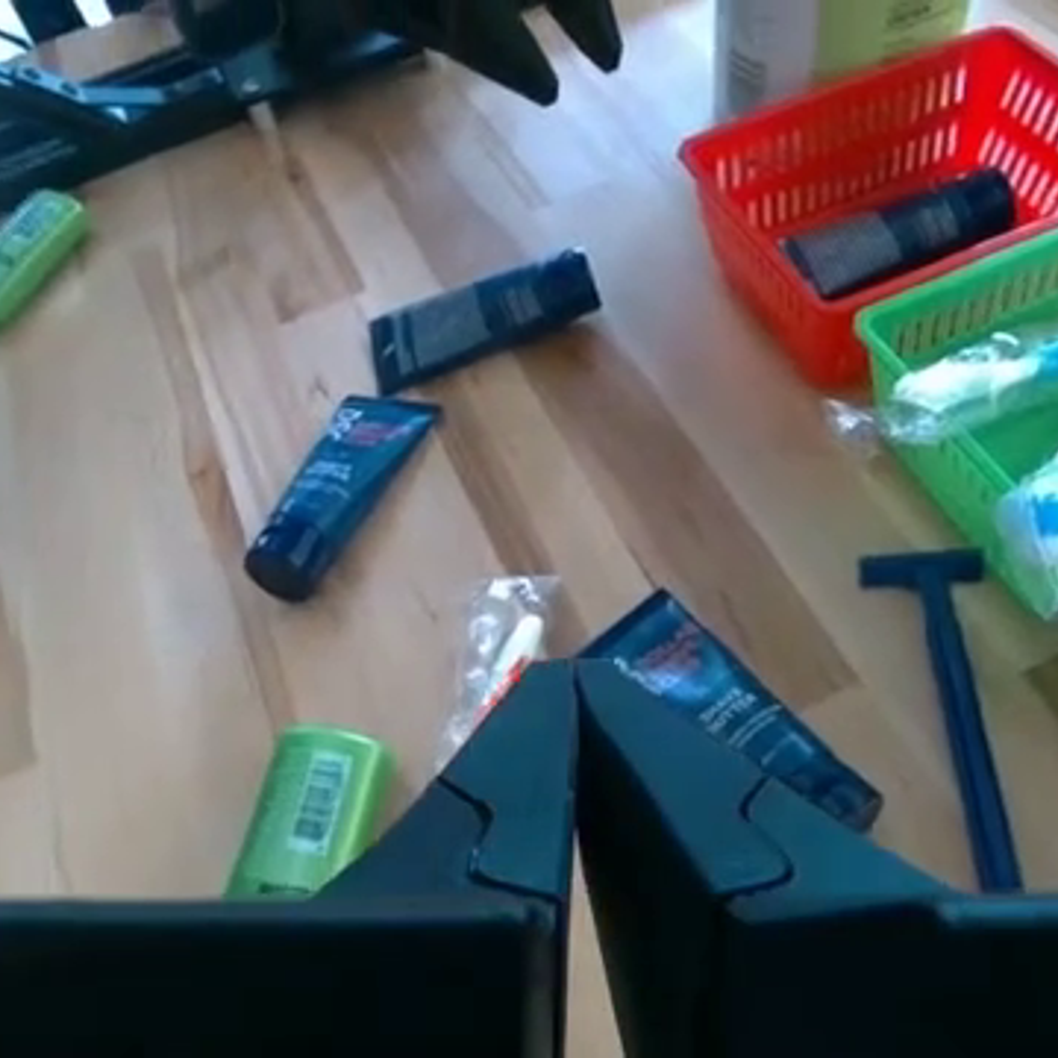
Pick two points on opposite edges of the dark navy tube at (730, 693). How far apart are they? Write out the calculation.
True span ≈ 9.8 cm
Endpoints: (621, 620), (880, 793)
Span in pixels = √((880 - 621)² + (793 - 620)²) = 311 px
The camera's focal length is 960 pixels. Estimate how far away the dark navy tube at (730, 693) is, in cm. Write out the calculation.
Depth = focal length × true span / span in pixels = 960 × 9.8 / 311 = 30.3 cm
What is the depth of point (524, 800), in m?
0.07
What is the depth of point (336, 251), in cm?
47.0
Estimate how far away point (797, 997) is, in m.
0.05
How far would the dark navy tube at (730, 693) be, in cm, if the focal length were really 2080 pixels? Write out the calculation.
Depth = focal length × true span / span in pixels = 2080 × 9.8 / 311 = 65.5 cm
